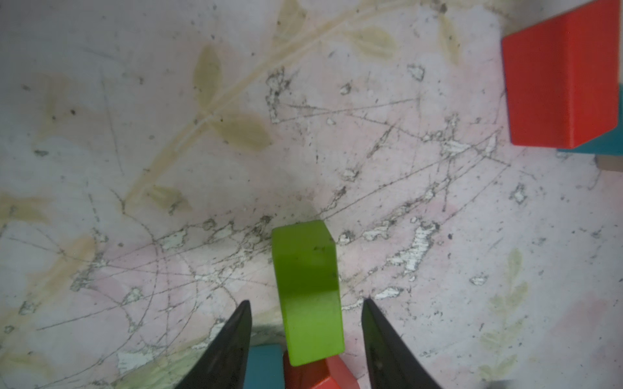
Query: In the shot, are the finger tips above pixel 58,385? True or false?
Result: True.
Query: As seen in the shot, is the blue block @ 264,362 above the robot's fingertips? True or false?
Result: False.
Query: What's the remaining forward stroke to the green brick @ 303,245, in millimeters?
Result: 19 millimeters in the pointing direction.
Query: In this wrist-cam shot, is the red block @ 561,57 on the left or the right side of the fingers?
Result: Right, judging by the image.
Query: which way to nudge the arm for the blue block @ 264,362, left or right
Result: Left, no doubt.
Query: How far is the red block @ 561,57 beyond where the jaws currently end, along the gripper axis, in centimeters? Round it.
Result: The red block @ 561,57: 5 centimeters.
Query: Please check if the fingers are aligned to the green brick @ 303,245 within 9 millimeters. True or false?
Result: False
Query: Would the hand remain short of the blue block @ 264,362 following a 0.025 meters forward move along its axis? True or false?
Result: False
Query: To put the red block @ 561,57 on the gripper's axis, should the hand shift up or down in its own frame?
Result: In the tool frame, the vertical direction toward the red block @ 561,57 is up.
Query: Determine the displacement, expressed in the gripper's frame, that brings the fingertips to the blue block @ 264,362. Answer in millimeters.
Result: Go 25 millimeters left, 56 millimeters down and 11 millimeters forward.
